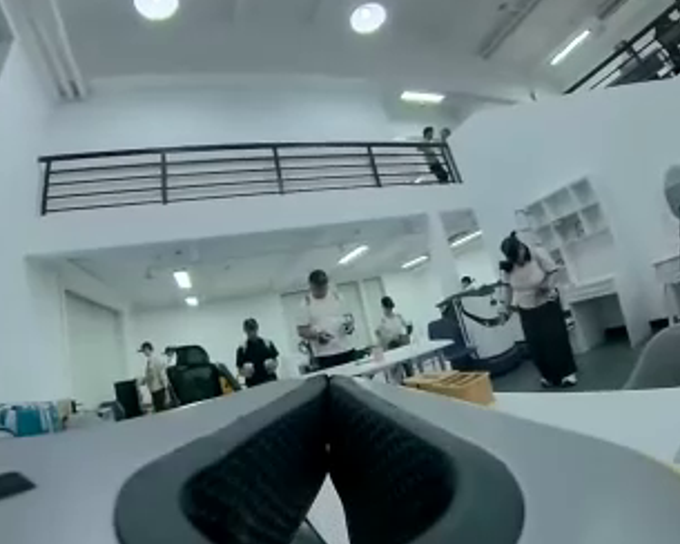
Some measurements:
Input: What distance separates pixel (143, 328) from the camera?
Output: Around 7.39 m.
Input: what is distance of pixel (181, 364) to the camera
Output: Around 2.46 m.
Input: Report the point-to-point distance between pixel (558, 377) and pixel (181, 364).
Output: Around 3.22 m.
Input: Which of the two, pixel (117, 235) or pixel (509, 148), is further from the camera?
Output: Pixel (509, 148).
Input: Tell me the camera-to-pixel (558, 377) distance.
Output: Around 2.78 m.
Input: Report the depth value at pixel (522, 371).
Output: Around 3.57 m.
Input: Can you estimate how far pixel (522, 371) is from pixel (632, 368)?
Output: Around 1.30 m.
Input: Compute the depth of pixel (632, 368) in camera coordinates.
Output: Around 2.36 m.
